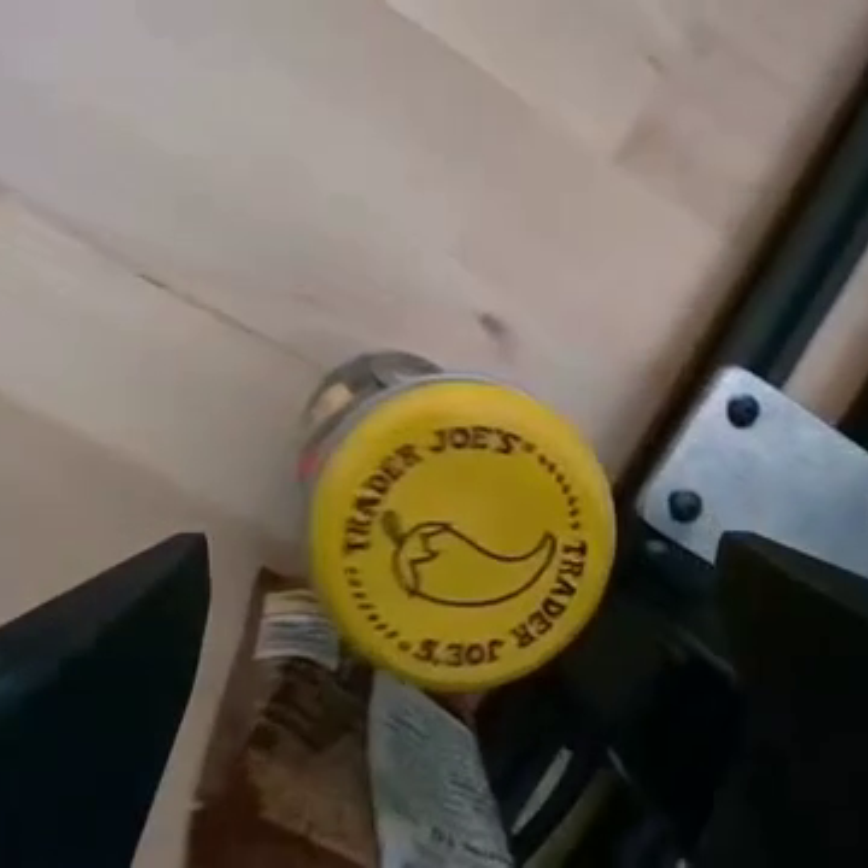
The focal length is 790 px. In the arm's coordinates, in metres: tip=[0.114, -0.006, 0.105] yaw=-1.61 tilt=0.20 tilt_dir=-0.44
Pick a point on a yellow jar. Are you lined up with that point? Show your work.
Yellow jar: pixel (459, 529)
Going straight down, the gripper lands at: (463, 533)
Offset right in the picture ≈ 0.000 m
Offset up in the picture ≈ 0.001 m
Picture right, in the arm's axes = (cos(yaw), sin(yaw)) = (cos(-1.61), sin(-1.61)) = (-0.039, -0.999)
Picture up, in the arm's axes = (-sin(yaw), cos(yaw)) = (0.999, -0.039)
Move = offset right * picture right + offset up * picture up = 0.000 * (-0.039, -0.999) + 0.001 * (0.999, -0.039) = (0.001, 0.000) m
Target = tip + move = (0.114, -0.006) + (0.001, 0.000) = (0.115, -0.006) m
Length of the move = sqrt(0.001^2 + 0.000^2) = 0.001 m
Lined up (within 0.02 m)? 0.001 < 0.02, so yes
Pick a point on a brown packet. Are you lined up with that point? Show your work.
Brown packet: pixel (345, 760)
Going straight down, the gripper lands at: (463, 533)
Offset right in the picture ≈ -0.019 m
Offset up in the picture ≈ -0.053 m
Picture right, in the arm's axes = (cos(yaw), sin(yaw)) = (cos(-1.61), sin(-1.61)) = (-0.039, -0.999)
Picture up, in the arm's axes = (-sin(yaw), cos(yaw)) = (0.999, -0.039)
Move = offset right * picture right + offset up * picture up = -0.019 * (-0.039, -0.999) + (-0.053) * (0.999, -0.039) = (-0.052, 0.021) m
Target = tip + move = (0.114, -0.006) + (-0.052, 0.021) = (0.062, 0.015) m
Length of the move = sqrt((-0.052)^2 + 0.021^2) = 0.056 m
Lined up (within 0.02 m)? 0.056 >= 0.02, so no
